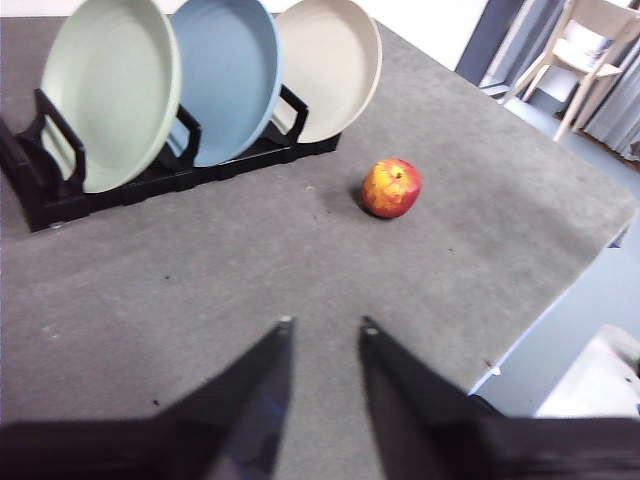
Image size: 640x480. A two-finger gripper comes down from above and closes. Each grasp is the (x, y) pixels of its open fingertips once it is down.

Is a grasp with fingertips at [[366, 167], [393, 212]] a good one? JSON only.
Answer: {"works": true}

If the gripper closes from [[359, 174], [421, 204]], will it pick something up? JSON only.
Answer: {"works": true}

